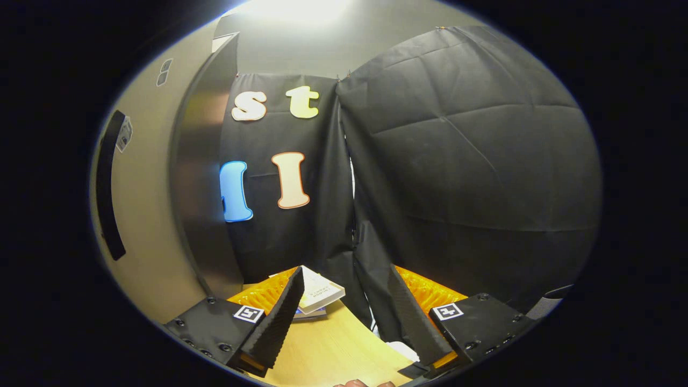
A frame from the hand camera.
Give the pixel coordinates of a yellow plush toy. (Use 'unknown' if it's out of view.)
unknown
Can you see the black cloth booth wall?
yep
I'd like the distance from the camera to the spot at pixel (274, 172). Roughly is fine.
approximately 766 mm
